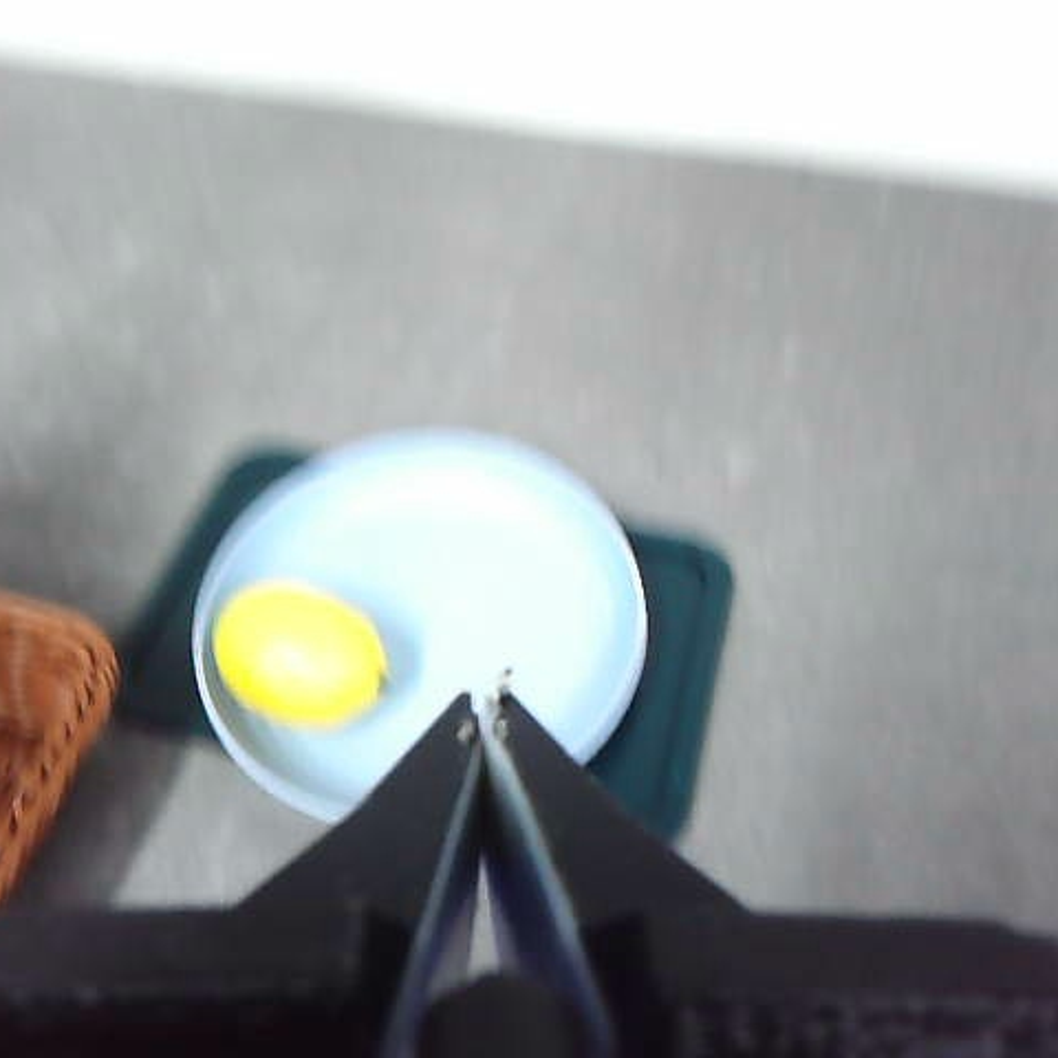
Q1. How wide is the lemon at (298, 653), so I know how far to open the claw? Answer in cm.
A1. 7.5

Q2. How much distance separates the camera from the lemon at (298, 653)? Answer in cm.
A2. 39.4

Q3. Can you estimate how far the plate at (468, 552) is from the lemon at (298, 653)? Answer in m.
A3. 0.112

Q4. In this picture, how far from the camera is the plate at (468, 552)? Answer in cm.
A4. 47.6

